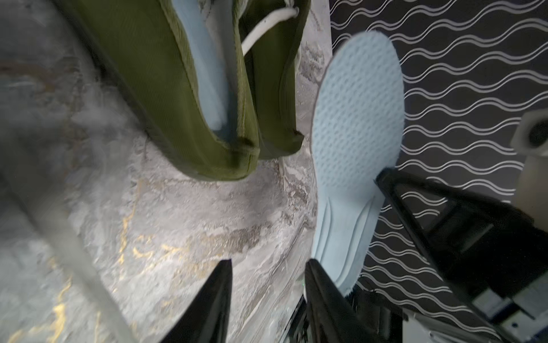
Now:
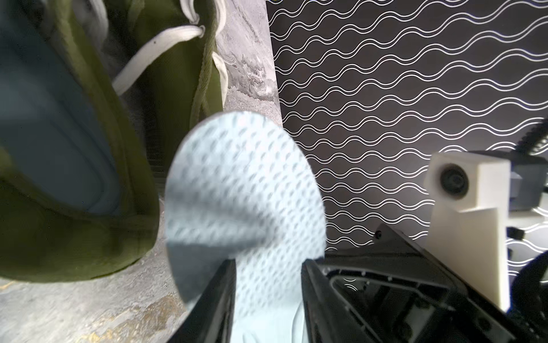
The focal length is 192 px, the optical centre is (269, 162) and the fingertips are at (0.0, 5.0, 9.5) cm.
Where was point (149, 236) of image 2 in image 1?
[255, 160]
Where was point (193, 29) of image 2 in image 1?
[291, 10]
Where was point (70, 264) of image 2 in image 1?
[210, 164]
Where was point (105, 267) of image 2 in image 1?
[229, 174]
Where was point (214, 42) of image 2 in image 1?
[305, 20]
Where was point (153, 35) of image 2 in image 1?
[264, 16]
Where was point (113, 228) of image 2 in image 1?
[233, 151]
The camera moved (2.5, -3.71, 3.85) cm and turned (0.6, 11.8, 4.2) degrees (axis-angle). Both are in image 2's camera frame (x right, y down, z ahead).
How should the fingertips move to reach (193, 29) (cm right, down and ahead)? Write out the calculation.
Same point in image 1: (291, 10)
Lens distortion: small
With the camera's turn undone = (291, 10) rotated by (-0.6, -11.8, -4.2) degrees = (240, 13)
Disparity in x = 240 - 193 = 47 px
Pixels from centre = 240 - 269 = -29 px
Depth = (focal length × move right - pixels from centre × move ahead) / disparity = (192 × 2.5 - (-29) × 3.85) / 47 = (480 - (-111.65)) / 47 = 591.65 / 47 = 12.6 cm
Right of the camera ≈ -5.0 cm
Down from the camera ≈ -8.2 cm
From the fingertips = (right, down, depth) - fingertips = (-5.0, -8.2, 12.6) - (0.0, 5.0, 9.5) = (-5.0, -13.2, 3.1) cm
If I closed now, would that point be between the fingertips? no
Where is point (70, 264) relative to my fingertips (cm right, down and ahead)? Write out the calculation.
Same point in image 1: (210, 164)
Lens distortion: small
With the camera's turn undone = (210, 164) rotated by (-0.6, -11.8, -4.2) degrees = (164, 173)
Disparity in x = 164 - 70 = 94 px
Pixels from centre = 164 - 269 = -105 px
Depth = (focal length × move right - pixels from centre × move ahead) / disparity = (192 × 2.5 - (-105) × 3.85) / 94 = (480 - (-404.25)) / 94 = 884.25 / 94 = 9.4 cm
Right of the camera ≈ -9.8 cm
Down from the camera ≈ 4.7 cm
From the fingertips = (right, down, depth) - fingertips = (-9.8, 4.7, 9.4) - (0.0, 5.0, 9.5) = (-9.8, -0.3, -0.1) cm
If I closed now, would that point be between the fingertips? no
